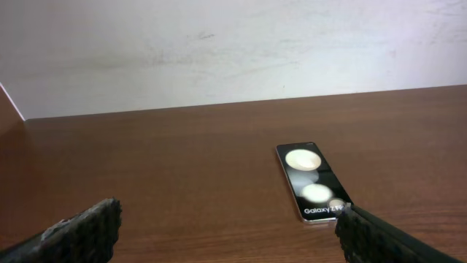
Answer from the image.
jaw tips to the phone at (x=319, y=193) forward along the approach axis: 18.1 centimeters.
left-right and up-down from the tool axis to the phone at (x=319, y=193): 11.7 centimeters right, 14.5 centimeters down.
